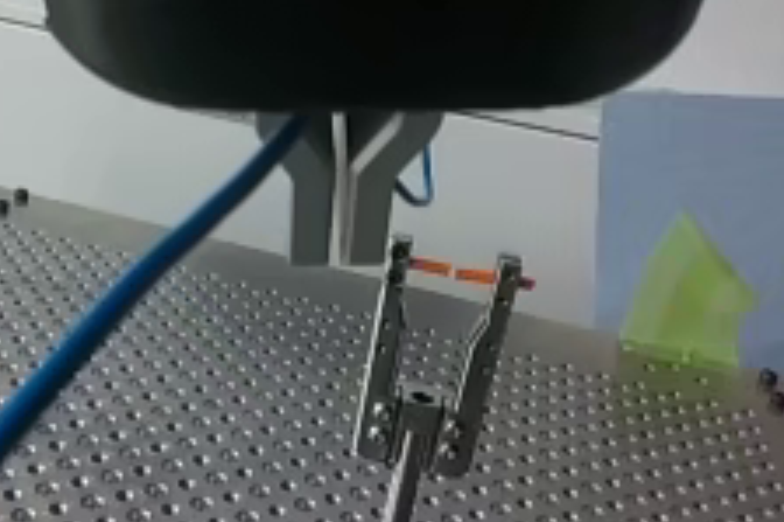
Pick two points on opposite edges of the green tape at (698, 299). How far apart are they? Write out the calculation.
Actual size: about 6.3 cm
Edge pixels: (645, 276), (744, 311)
Apparent size = sqrt((744 - 645)^2 + (311 - 276)^2) = 105 px
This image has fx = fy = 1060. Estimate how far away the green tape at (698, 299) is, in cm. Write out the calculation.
Distance = focal length * actual size / apparent size = 1060 * 6.3 / 105 = 63.6 cm
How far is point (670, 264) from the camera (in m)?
0.680
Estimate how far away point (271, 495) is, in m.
0.450
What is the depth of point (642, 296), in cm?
68.4
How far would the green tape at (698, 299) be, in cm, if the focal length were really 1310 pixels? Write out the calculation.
Distance = focal length * actual size / apparent size = 1310 * 6.3 / 105 = 78.6 cm
